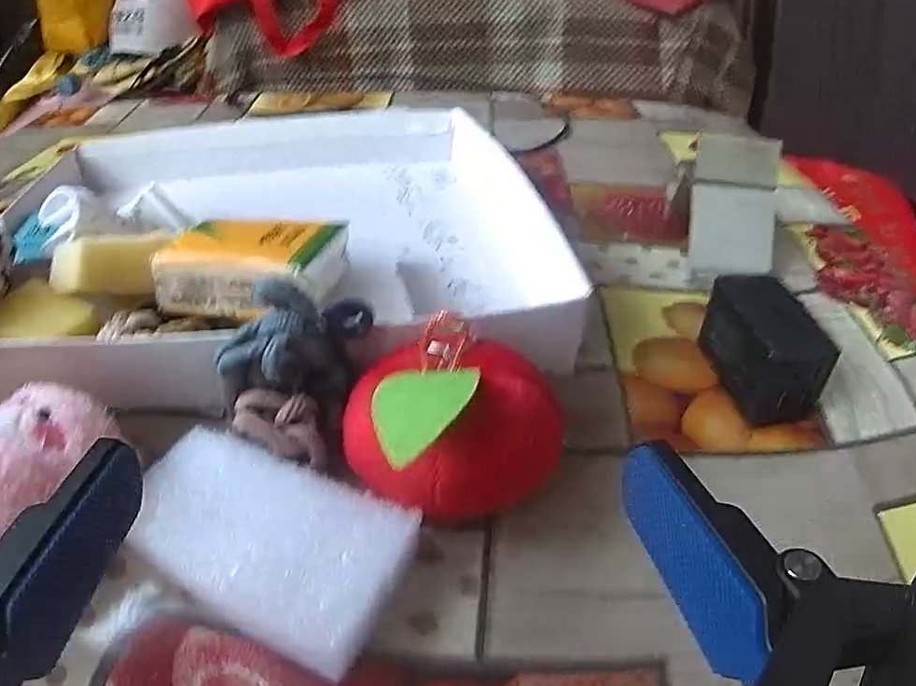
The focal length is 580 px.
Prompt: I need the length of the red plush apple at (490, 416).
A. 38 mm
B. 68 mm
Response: B

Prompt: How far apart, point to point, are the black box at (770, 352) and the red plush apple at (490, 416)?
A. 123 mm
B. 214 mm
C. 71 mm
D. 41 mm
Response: A

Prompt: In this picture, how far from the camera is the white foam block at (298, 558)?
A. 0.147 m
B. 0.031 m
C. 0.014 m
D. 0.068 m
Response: A

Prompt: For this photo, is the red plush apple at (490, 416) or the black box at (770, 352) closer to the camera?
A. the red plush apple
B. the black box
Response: A

